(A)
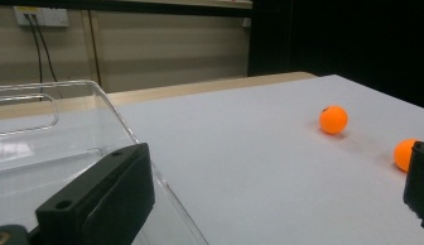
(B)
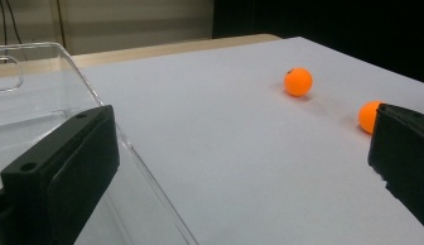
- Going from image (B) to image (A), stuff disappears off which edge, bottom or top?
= bottom
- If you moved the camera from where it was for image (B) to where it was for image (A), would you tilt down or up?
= up
